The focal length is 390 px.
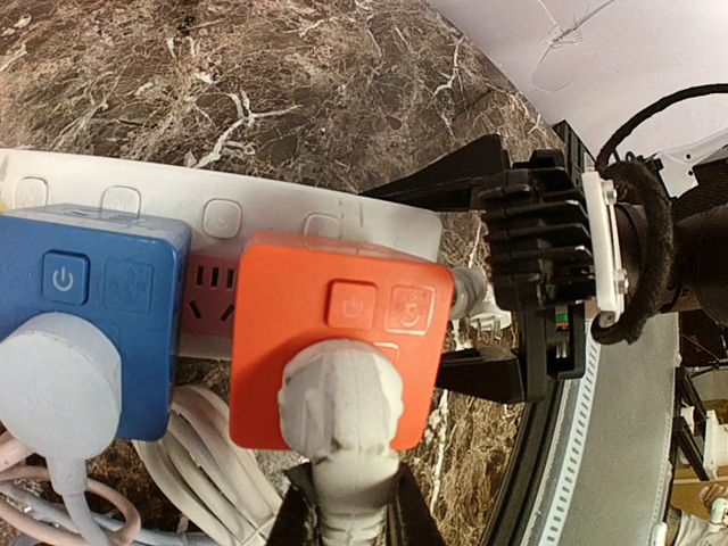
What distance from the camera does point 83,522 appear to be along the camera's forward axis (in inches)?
3.51

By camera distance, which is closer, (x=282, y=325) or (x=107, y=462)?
(x=282, y=325)

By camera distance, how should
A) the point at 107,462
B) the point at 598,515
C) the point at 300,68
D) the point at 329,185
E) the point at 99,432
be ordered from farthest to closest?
the point at 598,515 > the point at 300,68 > the point at 329,185 > the point at 107,462 > the point at 99,432

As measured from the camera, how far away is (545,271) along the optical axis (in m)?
0.08

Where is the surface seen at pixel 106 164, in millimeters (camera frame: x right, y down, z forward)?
(-94, -42, 124)

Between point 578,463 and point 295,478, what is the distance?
0.40 metres

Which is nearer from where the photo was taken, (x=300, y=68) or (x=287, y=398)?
(x=287, y=398)

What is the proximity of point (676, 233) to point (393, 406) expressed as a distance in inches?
6.16

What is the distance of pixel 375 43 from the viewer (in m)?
0.36

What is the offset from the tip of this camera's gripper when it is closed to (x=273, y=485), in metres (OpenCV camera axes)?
(-0.048, 0.065, 0.105)

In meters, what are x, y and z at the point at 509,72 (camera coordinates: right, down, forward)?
(0.260, -0.340, 0.562)

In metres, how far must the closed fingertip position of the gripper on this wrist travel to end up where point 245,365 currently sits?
0.04

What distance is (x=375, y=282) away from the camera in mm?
102

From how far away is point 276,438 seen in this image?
104mm

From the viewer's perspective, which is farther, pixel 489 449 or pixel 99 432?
pixel 489 449

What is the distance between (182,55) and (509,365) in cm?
29.3

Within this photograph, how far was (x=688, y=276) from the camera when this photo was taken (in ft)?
0.43

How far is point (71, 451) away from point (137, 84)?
9.36 inches

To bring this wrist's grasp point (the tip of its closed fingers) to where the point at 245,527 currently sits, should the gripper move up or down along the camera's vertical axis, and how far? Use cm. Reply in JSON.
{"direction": "down", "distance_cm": 7.4}

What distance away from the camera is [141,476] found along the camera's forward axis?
163 mm

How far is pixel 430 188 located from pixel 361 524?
0.14 metres

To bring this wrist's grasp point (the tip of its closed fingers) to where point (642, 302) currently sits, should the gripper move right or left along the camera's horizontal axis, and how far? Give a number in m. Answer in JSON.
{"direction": "right", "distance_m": 0.060}

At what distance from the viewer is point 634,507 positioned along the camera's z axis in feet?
1.31

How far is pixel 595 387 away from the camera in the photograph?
0.39 meters

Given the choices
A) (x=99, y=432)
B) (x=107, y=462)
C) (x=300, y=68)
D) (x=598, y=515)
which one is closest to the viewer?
(x=99, y=432)

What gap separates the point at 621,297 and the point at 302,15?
36.6cm

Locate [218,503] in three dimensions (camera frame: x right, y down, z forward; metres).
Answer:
(-0.067, 0.112, 0.162)
